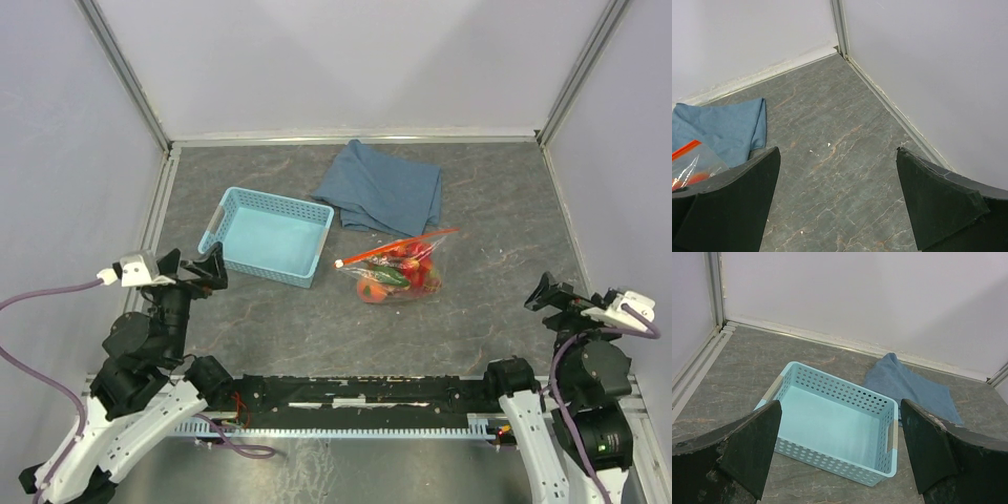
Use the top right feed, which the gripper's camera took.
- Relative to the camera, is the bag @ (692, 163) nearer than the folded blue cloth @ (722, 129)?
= Yes.
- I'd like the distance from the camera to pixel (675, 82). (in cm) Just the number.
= 67.5
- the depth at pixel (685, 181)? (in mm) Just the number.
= 289
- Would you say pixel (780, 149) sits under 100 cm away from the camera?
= Yes.
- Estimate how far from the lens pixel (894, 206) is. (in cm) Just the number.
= 39.3
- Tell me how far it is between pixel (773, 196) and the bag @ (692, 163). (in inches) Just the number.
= 7.7
